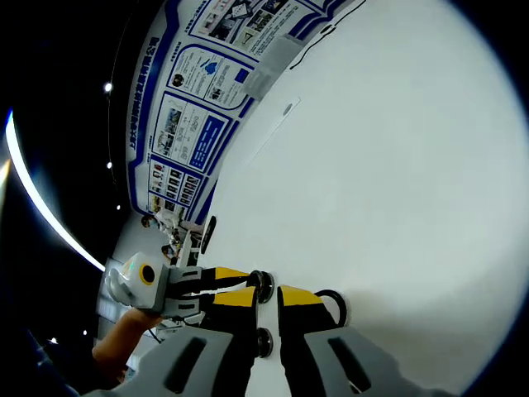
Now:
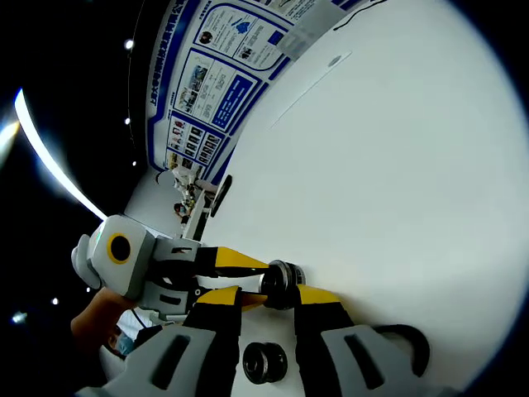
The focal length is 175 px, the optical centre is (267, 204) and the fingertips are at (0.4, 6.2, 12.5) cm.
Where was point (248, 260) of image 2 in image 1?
[237, 273]
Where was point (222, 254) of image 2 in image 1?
[219, 272]
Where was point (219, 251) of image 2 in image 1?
[217, 270]
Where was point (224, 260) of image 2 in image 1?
[221, 275]
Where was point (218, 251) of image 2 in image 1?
[216, 270]
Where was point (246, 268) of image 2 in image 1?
[236, 277]
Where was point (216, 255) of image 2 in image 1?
[215, 273]
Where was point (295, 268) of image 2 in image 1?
[268, 272]
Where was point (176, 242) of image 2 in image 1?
[184, 269]
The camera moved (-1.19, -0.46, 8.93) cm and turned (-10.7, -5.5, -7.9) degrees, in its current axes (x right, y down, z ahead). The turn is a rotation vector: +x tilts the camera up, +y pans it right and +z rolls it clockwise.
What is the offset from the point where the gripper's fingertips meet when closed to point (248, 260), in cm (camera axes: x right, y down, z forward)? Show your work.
Same point in image 1: (237, 273)
Lens distortion: too large to triangulate
Depth ≈ 14.1 cm
Right of the camera ≈ -1.6 cm
Down from the camera ≈ 4.7 cm
From the fingertips = (right, down, depth) - fingertips = (-1.6, 4.7, 14.1) - (0.4, 6.2, 12.5) = (-2.0, -1.5, 1.6) cm
Between the fingers? no
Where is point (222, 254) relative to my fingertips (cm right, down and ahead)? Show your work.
Same point in image 1: (219, 272)
Lens distortion: too large to triangulate
Depth ≈ 14.6 cm
Right of the camera ≈ -3.9 cm
Down from the camera ≈ 4.3 cm
From the fingertips = (right, down, depth) - fingertips = (-3.9, 4.3, 14.6) - (0.4, 6.2, 12.5) = (-4.3, -1.9, 2.1) cm
Between the fingers? no
